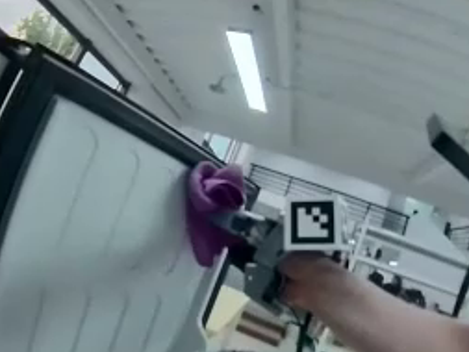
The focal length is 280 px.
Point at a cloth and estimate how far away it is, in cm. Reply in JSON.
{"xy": [212, 208], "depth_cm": 36.6}
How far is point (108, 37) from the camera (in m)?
2.53
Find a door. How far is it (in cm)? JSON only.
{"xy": [101, 254], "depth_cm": 30.6}
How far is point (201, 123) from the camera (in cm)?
410.3
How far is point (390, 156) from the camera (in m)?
3.27
